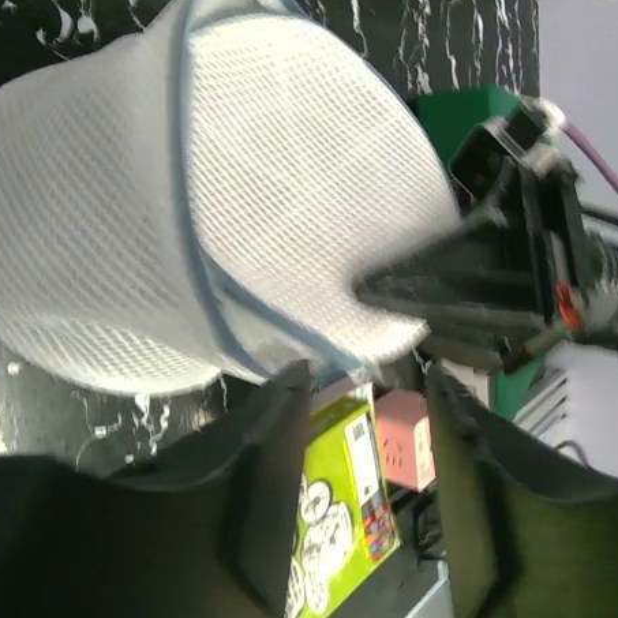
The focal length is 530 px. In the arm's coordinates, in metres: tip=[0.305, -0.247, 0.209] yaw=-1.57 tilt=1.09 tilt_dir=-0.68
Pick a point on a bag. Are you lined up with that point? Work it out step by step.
Bag: pixel (184, 206)
Where the gripper would land, going straight down: (248, 350)
Error right in the picture ≈ -0.023 m
Error up in the picture ≈ 0.047 m
Picture right, in the arm's axes = (cos(yaw), sin(yaw)) = (cos(-1.57), sin(-1.57)) = (0.001, -1.000)
Picture up, in the arm's axes = (-sin(yaw), cos(yaw)) = (1.000, 0.001)
Move = error right × picture right + error up × picture up = -0.023 × (0.001, -1.000) + 0.047 × (1.000, 0.001) = (0.047, 0.023) m
Goal = tip + move = (0.305, -0.247) + (0.047, 0.023) = (0.352, -0.224) m
Length of the move = √(0.047² + 0.023²) = 0.052 m
Lined up (within 0.02 m)? 0.052 ≥ 0.02, so no
